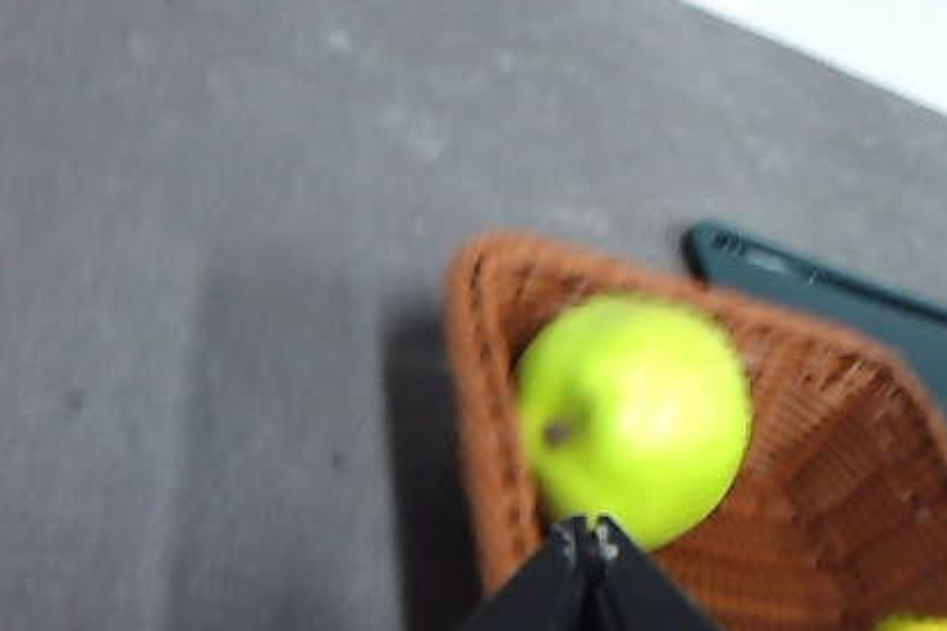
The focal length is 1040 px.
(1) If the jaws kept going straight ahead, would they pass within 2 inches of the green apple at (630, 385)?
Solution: Yes.
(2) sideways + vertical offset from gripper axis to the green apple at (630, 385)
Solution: The alignment correction needed for the green apple at (630, 385) in the gripper's frame is 0.4 inches to the right and 1.4 inches down.
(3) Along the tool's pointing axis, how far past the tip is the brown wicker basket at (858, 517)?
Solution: Approx. 8.9 inches.
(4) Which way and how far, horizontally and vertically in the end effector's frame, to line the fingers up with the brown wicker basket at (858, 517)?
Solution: It's 3.8 inches to the right and 4.8 inches down.
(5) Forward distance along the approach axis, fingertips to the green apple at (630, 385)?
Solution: 5.9 inches in the pointing direction.
